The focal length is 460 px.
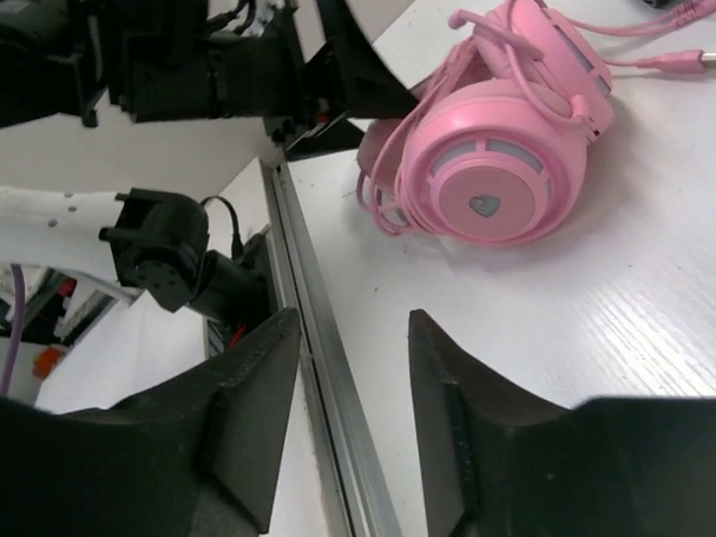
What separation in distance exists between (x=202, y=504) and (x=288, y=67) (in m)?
0.31

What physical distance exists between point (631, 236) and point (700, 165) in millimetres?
52

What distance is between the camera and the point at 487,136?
0.792 feet

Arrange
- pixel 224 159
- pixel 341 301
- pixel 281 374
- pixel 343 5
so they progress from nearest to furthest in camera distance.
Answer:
pixel 281 374 < pixel 343 5 < pixel 341 301 < pixel 224 159

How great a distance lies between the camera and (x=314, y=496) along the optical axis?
11.98 inches

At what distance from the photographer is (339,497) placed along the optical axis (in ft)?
0.97

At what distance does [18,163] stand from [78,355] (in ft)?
1.16

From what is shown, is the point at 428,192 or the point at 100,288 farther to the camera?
the point at 100,288

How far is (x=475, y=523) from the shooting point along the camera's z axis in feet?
0.21

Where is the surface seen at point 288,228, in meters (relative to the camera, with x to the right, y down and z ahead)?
(-0.080, -0.046, 0.537)

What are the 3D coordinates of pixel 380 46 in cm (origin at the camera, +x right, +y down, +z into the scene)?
(3.0, -30.0, 61.7)

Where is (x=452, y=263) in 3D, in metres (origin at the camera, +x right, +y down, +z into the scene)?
(0.068, -0.003, 0.333)

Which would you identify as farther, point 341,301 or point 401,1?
point 401,1

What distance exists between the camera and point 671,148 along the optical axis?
261 mm

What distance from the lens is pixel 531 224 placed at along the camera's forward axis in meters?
0.27

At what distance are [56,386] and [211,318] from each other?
54.2 centimetres

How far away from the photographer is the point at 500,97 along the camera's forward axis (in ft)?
0.79

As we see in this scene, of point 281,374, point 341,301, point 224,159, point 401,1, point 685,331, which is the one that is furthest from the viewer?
point 224,159

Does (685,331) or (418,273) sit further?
(418,273)

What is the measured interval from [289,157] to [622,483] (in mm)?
400

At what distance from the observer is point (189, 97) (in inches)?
11.52

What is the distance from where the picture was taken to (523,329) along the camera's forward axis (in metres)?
0.27

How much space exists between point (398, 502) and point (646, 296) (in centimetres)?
17.6
